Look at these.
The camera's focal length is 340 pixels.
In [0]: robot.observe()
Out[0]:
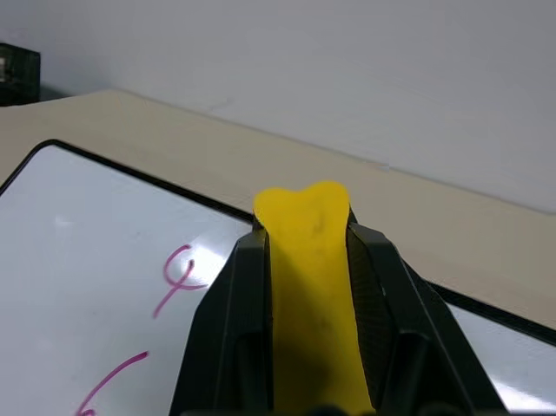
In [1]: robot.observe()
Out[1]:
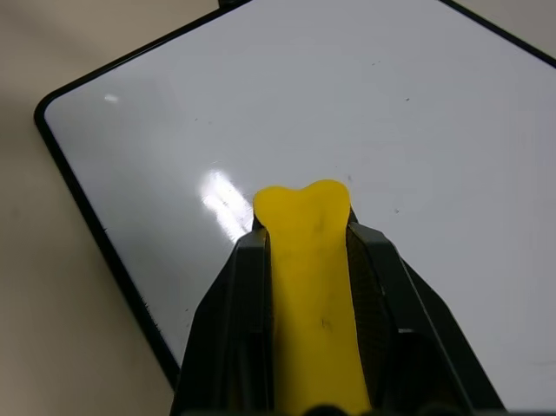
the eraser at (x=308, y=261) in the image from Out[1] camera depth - 9.5 cm.
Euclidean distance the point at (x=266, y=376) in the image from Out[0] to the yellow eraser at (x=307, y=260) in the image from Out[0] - 3.6 cm.
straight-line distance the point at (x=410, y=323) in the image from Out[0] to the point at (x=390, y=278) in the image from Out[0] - 1.0 cm.
